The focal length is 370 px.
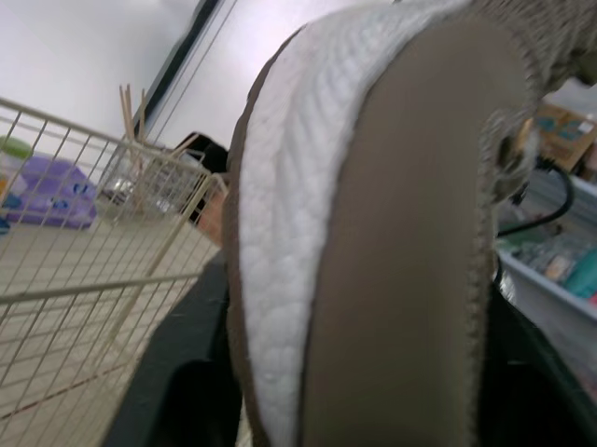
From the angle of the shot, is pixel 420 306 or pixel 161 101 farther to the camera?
pixel 161 101

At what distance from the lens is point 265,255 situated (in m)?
0.063

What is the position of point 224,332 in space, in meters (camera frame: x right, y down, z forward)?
(-0.014, 0.021, 0.067)

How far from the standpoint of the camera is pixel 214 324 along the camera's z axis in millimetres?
67

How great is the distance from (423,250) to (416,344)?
0.015 metres

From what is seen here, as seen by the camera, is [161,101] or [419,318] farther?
[161,101]

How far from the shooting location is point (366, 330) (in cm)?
5.7

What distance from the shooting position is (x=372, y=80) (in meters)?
0.063

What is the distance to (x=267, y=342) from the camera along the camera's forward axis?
0.200 feet

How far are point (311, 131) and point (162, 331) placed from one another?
0.045 meters

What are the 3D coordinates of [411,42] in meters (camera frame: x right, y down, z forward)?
(0.019, -0.031, 0.064)

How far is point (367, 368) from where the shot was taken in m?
0.056

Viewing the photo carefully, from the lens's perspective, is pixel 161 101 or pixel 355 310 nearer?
pixel 355 310

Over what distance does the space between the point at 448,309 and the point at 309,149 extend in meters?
0.035

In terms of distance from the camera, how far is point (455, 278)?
0.198ft

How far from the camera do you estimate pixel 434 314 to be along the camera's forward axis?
58mm

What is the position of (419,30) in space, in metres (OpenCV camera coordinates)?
(0.021, -0.034, 0.066)

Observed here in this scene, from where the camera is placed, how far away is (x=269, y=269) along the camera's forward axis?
6.2cm

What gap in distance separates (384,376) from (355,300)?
0.012 metres

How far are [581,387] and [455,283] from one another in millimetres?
29
